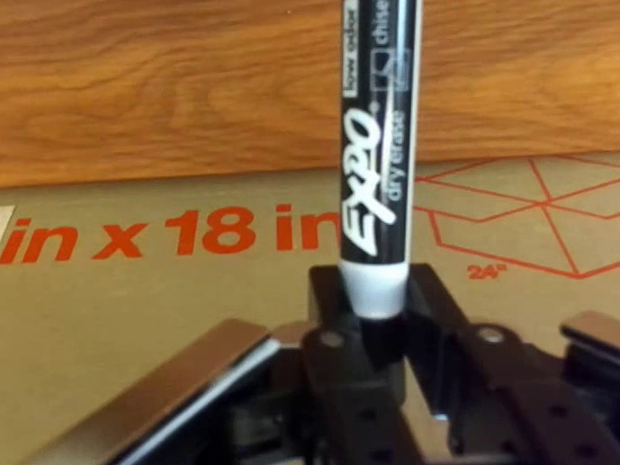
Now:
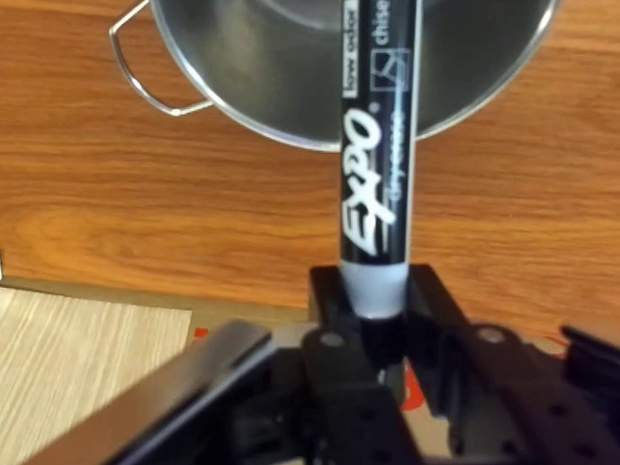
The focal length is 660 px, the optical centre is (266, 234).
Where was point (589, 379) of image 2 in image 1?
on the gripper
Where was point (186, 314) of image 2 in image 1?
[8, 209]
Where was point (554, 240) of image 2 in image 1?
hidden
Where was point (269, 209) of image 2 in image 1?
[50, 54]
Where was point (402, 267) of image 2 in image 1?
on the gripper
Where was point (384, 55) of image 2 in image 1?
moved
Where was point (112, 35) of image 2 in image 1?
out of view
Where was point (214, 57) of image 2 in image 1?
out of view
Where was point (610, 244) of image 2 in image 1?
hidden
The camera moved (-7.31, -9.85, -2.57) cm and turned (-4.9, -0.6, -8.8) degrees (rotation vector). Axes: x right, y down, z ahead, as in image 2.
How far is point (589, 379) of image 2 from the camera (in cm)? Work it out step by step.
Same point in image 1: it moves with the camera, so can't triangulate
Depth by eye ≈ 12.2 cm
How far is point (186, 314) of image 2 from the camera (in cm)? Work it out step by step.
Same point in image 1: (8, 209)
Lens distortion: small
With the camera's turn undone = (8, 209) rotated by (4.9, 0.6, 8.8) degrees = (25, 114)
Parallax in y = 114 − 314 = -200 px
Pixels from centre = 114 − 234 = -120 px
Depth = (focal length × move down − pixels from centre × move ahead) ÷ parallax = (660 × (-9.85) − (-120) × (-2.57)) ÷ (-200) = (-6501 − 308.4) ÷ (-200) = -6809.4 ÷ (-200) = 34.0 cm
